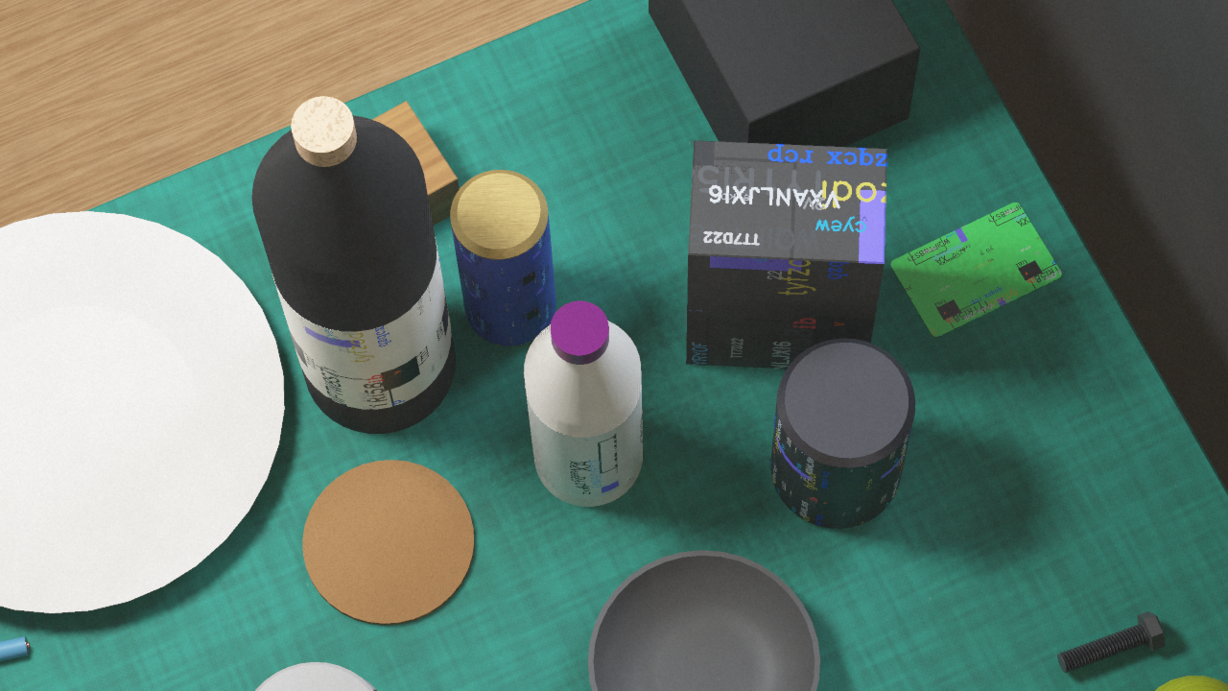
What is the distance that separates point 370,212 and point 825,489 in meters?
0.311

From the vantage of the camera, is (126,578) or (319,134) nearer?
(319,134)

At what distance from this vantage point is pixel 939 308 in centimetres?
173.5

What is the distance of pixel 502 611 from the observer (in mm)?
1672

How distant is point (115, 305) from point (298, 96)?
3.593ft

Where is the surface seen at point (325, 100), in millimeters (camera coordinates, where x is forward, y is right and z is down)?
(1445, -139, -118)

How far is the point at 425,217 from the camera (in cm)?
152.0

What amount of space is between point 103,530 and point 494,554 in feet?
0.725

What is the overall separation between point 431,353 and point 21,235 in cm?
26.9

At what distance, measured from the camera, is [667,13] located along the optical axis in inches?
69.39

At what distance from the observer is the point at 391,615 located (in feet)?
5.472

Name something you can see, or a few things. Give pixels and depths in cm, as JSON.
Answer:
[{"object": "box", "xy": [782, 250], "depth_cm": 157.9}]

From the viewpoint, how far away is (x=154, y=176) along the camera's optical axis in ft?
9.139

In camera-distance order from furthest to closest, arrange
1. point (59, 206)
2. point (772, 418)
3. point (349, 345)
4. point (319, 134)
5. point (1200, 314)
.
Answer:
point (59, 206) > point (1200, 314) > point (772, 418) > point (349, 345) > point (319, 134)

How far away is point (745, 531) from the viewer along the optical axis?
1687 mm

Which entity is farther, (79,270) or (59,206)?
(59,206)

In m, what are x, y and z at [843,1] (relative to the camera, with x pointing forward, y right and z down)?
(1.709, 0.131, -0.196)

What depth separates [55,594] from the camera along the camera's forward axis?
1.660 m
